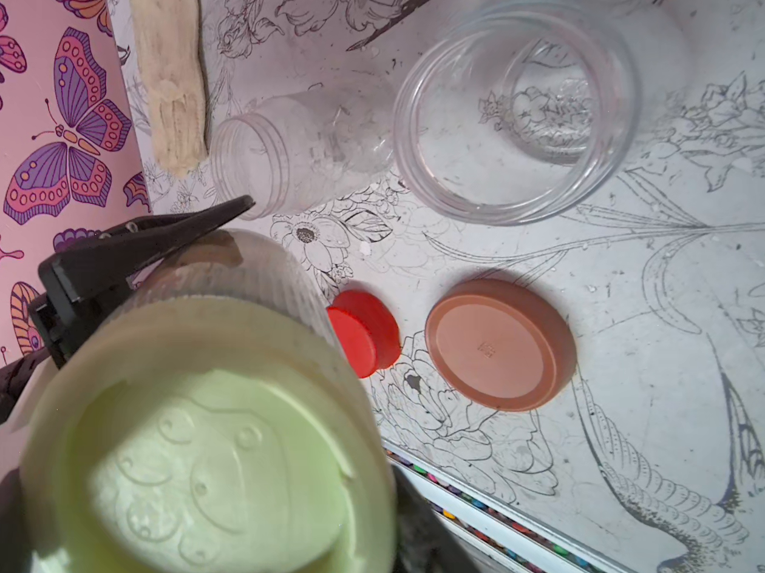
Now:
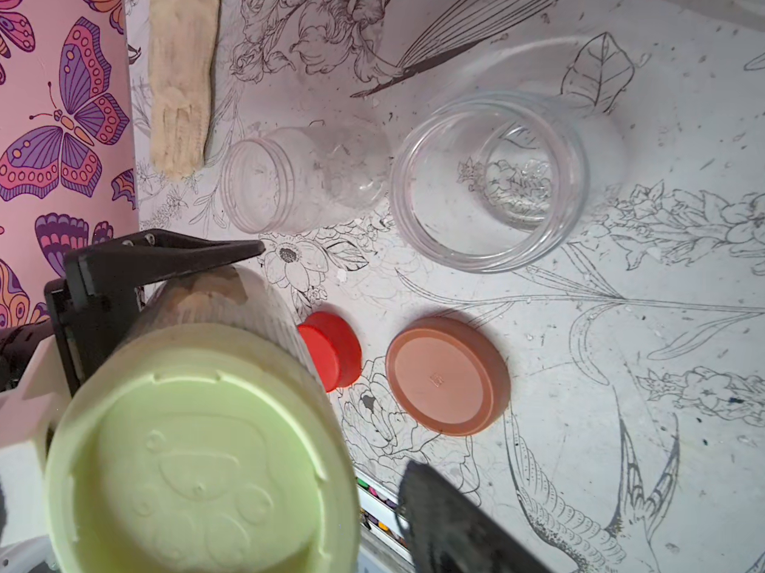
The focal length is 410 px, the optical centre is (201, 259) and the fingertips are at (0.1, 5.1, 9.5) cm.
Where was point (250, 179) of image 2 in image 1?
[245, 160]
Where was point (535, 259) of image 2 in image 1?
[584, 196]
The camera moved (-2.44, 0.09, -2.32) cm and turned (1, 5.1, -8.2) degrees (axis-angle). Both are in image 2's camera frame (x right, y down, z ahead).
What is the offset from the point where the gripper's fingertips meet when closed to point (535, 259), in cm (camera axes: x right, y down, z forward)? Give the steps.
Match in image 1: (584, 196)
Lens distortion: small, but non-square pixels can throw off triangulation
Depth ≈ 18.9 cm
Right of the camera = (x - centre x) * depth / focal length = (535 - 201) * 18.9 / 410 = 15.4 cm
Down from the camera = (y - centre y) * depth / focal length = (259 - 259) * 18.9 / 410 = 0.0 cm
Offset = (right, down, depth) - fingertips = (15.4, 0.0, 18.9) - (0.1, 5.1, 9.5) = (15.3, -5.1, 9.4) cm
Would closing now pinch that exact spot? no
